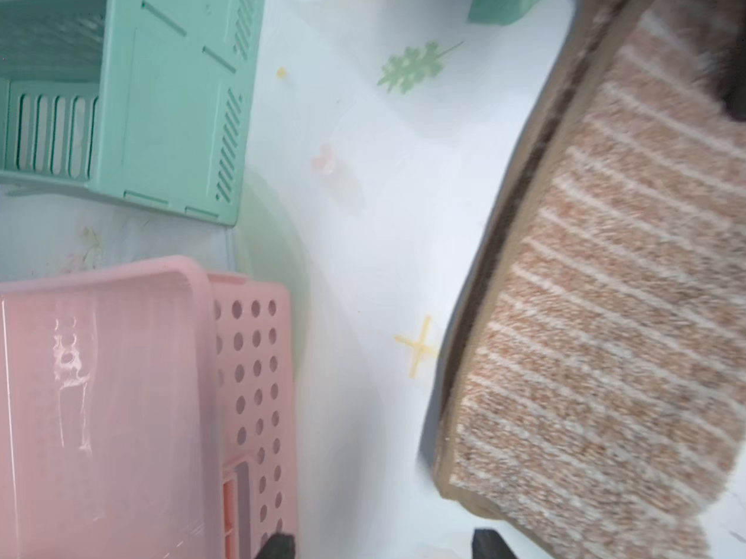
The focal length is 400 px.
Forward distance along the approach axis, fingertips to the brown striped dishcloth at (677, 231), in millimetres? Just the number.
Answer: 103
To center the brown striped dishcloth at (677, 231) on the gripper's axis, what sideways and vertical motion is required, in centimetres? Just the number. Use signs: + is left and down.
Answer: (-12.5, -3.6)
